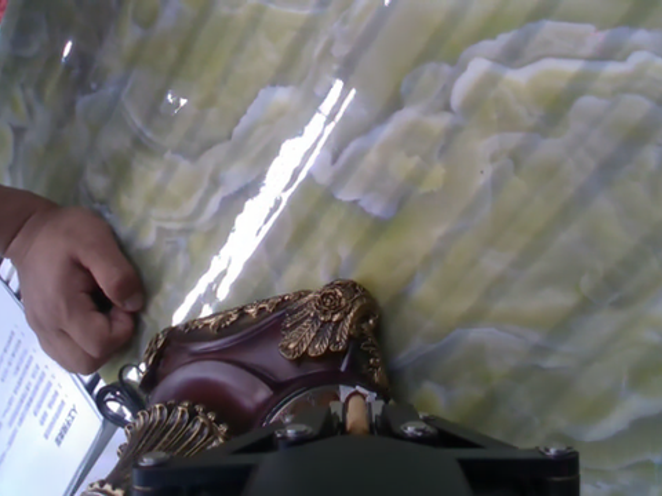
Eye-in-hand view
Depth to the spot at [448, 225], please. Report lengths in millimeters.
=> 349 millimeters
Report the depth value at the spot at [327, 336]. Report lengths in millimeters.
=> 345 millimeters
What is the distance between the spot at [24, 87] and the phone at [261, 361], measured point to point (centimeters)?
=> 35.5 centimeters
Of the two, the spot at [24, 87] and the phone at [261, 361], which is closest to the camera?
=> The phone at [261, 361]
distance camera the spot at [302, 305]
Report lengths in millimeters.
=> 360 millimeters
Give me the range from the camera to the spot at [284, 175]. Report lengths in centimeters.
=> 40.9 centimeters
